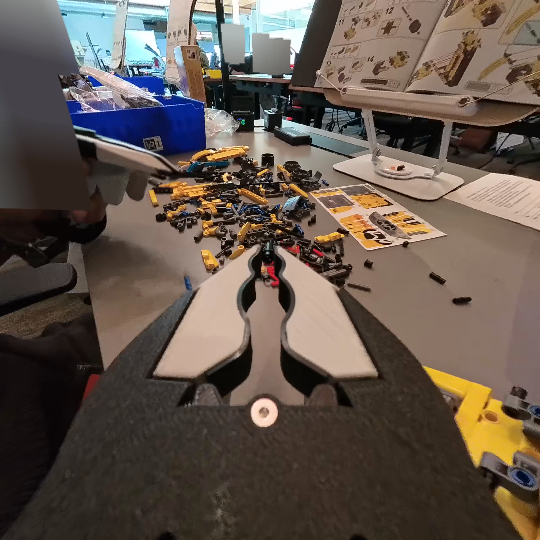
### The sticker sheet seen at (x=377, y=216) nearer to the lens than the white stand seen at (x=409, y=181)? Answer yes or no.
Yes

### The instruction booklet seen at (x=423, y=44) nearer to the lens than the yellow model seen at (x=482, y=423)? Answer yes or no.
No

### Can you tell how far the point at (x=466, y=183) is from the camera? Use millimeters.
Approx. 457 mm

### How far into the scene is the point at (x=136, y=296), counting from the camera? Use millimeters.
Approx. 232 mm

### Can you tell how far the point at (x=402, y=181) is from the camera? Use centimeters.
Approx. 45.5 cm

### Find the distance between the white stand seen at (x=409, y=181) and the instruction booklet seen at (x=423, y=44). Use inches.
Approx. 8.1 in

